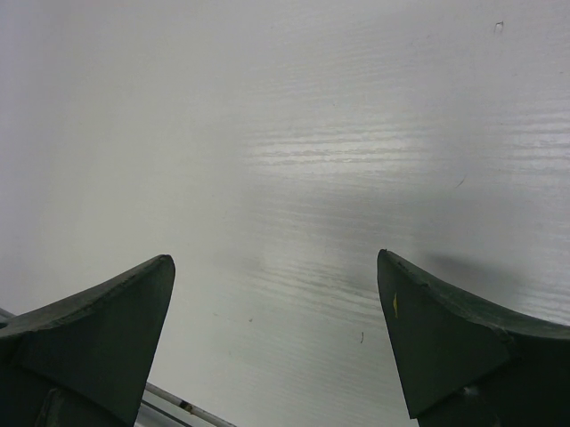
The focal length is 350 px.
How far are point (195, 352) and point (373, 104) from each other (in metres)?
0.201

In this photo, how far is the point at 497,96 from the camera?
14.8cm

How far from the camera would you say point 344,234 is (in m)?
0.187

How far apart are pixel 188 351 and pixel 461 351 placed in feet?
0.712

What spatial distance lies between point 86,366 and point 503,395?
0.297 ft

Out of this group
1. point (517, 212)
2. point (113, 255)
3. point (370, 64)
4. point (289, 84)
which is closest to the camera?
point (517, 212)

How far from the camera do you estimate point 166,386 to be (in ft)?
0.872

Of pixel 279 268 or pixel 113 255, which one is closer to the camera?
pixel 279 268

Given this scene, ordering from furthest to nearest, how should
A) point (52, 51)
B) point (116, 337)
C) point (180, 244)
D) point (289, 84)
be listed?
point (52, 51) > point (180, 244) > point (289, 84) > point (116, 337)

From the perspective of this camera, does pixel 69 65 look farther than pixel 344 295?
Yes

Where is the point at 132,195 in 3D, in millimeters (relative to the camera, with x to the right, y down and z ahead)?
(-122, -16, 278)

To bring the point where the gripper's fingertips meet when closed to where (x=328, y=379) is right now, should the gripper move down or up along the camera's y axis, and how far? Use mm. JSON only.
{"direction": "down", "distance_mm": 72}

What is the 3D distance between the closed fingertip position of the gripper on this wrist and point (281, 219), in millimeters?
60

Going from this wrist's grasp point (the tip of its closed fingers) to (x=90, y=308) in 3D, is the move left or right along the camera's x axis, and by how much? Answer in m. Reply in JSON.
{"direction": "left", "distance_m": 0.044}

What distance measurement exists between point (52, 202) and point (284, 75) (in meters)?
0.278

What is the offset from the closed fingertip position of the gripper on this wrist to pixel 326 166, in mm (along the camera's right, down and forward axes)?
(27, -46, 41)

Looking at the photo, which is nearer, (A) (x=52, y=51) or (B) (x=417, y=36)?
(B) (x=417, y=36)

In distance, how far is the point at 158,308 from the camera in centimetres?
13.1

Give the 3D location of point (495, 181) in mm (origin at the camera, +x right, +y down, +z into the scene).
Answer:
(90, -15, 150)

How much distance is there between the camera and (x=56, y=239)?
0.342m

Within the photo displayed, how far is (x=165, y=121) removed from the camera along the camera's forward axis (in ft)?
0.836

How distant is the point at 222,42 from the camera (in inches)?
8.84

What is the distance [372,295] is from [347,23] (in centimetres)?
14.1

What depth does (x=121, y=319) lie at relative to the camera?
0.102m

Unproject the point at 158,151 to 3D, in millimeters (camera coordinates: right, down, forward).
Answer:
(-95, -48, 260)

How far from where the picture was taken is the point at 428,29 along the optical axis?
16.1 centimetres
